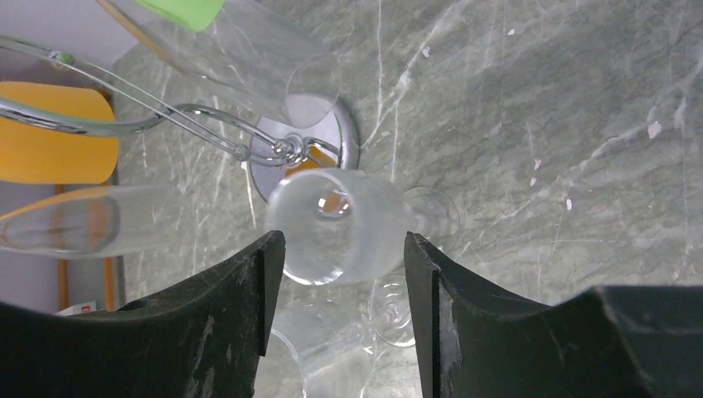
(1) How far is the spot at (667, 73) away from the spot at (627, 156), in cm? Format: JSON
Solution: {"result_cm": 6.2}
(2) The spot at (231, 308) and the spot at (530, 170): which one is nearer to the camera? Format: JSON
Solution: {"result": "spot at (231, 308)"}
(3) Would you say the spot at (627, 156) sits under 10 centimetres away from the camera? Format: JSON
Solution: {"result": false}
